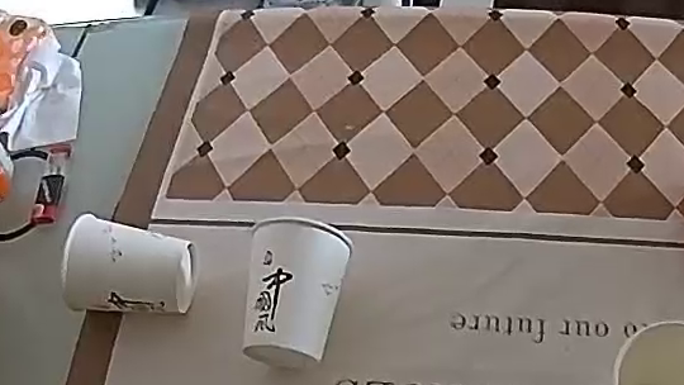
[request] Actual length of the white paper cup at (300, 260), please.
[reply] Roughly 100 mm at its longest.
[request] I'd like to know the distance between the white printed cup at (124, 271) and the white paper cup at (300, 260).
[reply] 131 mm or so.
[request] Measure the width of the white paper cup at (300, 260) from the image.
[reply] About 60 mm, judging by the image.
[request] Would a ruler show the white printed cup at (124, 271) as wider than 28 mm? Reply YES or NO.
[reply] YES
